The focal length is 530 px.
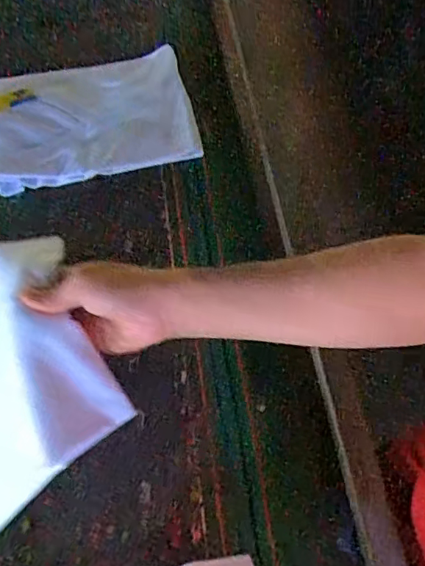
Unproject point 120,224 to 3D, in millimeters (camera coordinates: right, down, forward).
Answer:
(-133, -86, 781)

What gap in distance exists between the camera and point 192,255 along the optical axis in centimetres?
79.5

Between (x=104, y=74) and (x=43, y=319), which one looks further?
(x=104, y=74)

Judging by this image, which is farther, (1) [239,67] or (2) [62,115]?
(1) [239,67]

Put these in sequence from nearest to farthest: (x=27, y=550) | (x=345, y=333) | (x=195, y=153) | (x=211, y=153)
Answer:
(x=345, y=333) → (x=27, y=550) → (x=195, y=153) → (x=211, y=153)

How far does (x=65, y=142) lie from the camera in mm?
759

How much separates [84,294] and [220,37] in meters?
0.707

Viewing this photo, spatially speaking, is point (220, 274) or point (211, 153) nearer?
point (220, 274)

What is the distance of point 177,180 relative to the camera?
0.769m

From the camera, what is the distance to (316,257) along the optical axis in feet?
1.482

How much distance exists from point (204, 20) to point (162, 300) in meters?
0.743

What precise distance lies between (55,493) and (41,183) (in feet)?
1.331

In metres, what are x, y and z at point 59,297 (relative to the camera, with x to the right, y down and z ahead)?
(-0.132, 0.012, 0.469)

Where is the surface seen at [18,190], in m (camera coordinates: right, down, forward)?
(-0.265, -0.127, 0.739)

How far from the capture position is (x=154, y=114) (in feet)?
2.651

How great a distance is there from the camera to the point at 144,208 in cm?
77.6

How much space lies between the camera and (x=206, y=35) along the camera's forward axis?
1.034m

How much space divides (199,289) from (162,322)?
46 mm

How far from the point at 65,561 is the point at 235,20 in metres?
0.818

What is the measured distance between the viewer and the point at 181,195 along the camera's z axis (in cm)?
77.5

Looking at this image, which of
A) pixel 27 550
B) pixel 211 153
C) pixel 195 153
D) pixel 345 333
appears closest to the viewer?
pixel 345 333

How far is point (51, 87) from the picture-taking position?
80.7 cm

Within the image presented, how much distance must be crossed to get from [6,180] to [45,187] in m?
0.050
